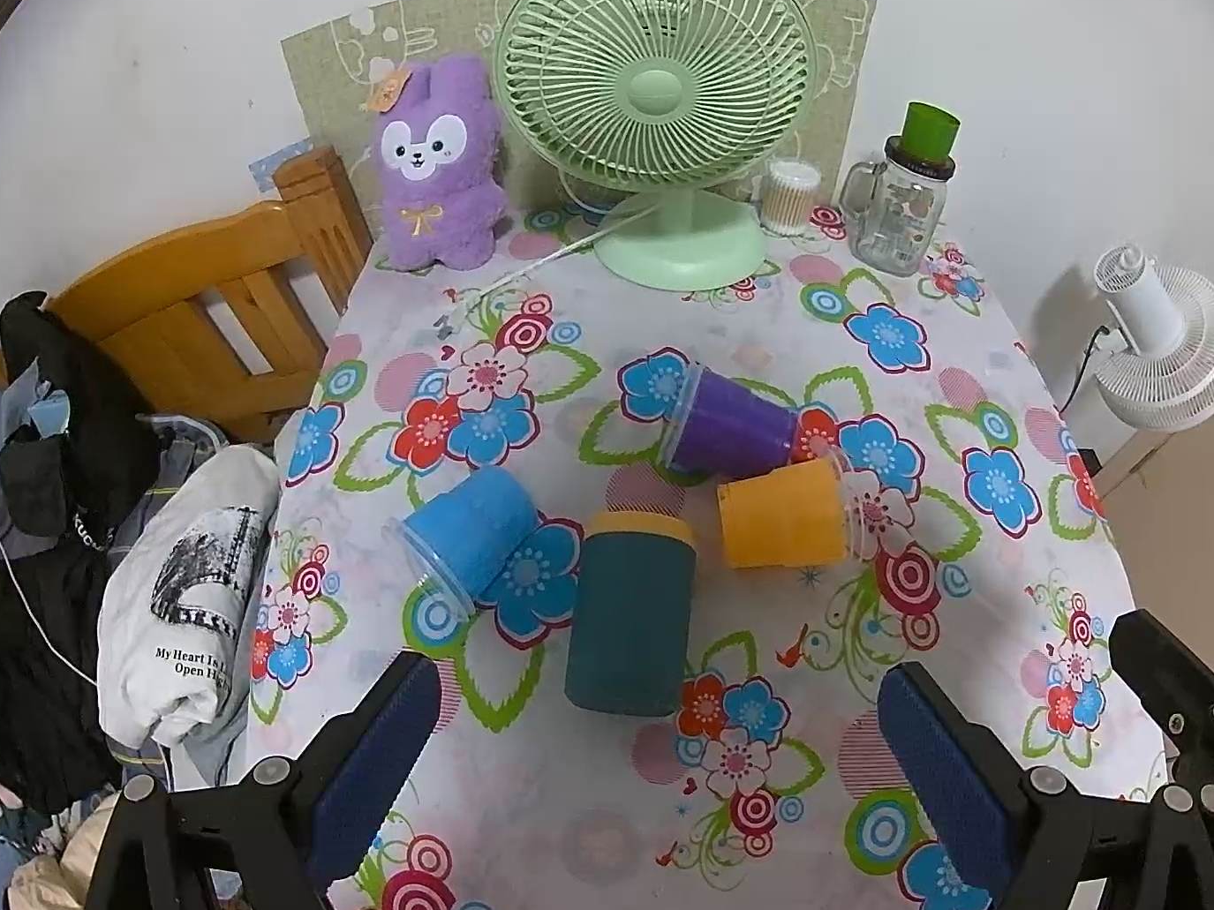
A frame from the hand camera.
1. Would a coin placed midway between the purple plush toy and the purple cup at <727, 432> be on the right of the purple cup at <727, 432> in the photo?
[A] yes [B] no
B
2. If this camera image were flipped horizontally once, which side of the purple plush toy would the yellow cup at <785, 515> be on: left or right?
[A] left [B] right
A
3. If you extend the line from the yellow cup at <785, 515> through the blue cup at <462, 539> beyond the blue cup at <462, 539>, does it keep heading right or left horizontally?
[A] left [B] right
A
4. With scissors working down from the picture's top, which of the yellow cup at <785, 515> or the purple plush toy do they reach first?
[A] the purple plush toy [B] the yellow cup
A
5. If a robot asked for the rightmost of the purple cup at <727, 432> and the blue cup at <462, 539> picked the purple cup at <727, 432>, did it make a mistake?
[A] no [B] yes
A
